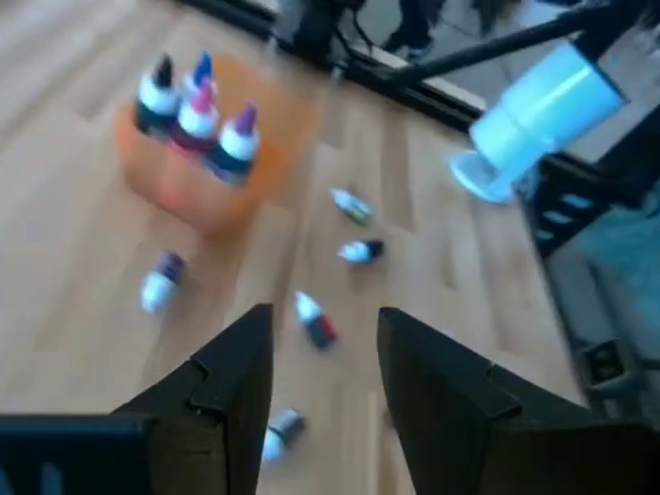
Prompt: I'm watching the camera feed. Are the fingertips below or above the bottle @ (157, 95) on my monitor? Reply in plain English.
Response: The fingertips appear below the bottle @ (157, 95) in the image.

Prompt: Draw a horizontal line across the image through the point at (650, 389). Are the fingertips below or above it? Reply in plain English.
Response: In the image, the fingertips are above the point at (650, 389).

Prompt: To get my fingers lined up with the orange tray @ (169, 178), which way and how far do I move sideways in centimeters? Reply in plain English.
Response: Taken left-right from the claw, the orange tray @ (169, 178) is located 11.2 centimeters to the left.

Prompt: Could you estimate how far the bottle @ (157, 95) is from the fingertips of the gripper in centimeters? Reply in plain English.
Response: The straight-line distance between the gripper tips and the bottle @ (157, 95) is 28.7 centimeters.

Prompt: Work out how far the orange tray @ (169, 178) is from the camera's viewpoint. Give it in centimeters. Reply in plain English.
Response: The distance between the lens and the orange tray @ (169, 178) is 36.5 centimeters.

